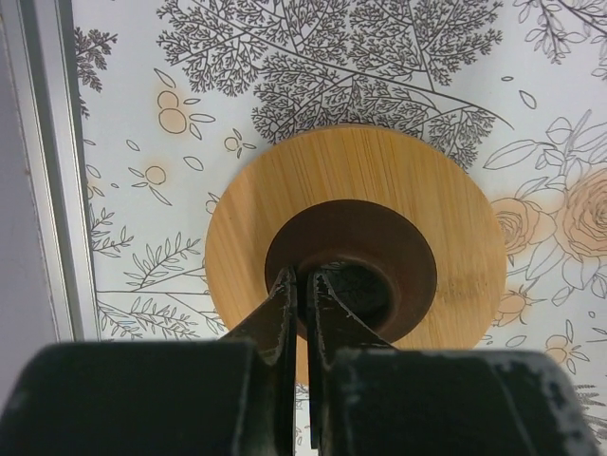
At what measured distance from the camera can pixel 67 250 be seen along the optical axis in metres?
0.171

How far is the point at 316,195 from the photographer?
137 mm

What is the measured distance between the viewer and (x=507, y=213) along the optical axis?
15.2 centimetres

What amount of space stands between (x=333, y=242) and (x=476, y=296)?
0.202ft

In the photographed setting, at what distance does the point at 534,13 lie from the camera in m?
0.126

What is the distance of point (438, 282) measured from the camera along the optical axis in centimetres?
14.5

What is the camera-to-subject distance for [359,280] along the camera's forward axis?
5.81 inches

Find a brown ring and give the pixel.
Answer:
[403,249]

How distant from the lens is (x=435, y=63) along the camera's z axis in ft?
0.437

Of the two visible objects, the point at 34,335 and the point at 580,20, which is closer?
the point at 580,20

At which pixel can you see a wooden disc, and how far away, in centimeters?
(446,209), 13.5 centimeters

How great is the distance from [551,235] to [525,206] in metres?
0.018

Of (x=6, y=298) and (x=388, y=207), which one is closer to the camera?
(x=388, y=207)

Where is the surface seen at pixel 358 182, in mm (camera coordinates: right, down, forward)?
(18, -17, 134)

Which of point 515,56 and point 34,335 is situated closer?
point 515,56

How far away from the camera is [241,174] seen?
0.454 ft

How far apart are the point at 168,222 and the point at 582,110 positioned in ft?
0.557

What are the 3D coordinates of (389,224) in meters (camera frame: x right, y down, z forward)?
(0.030, -0.002, 0.137)
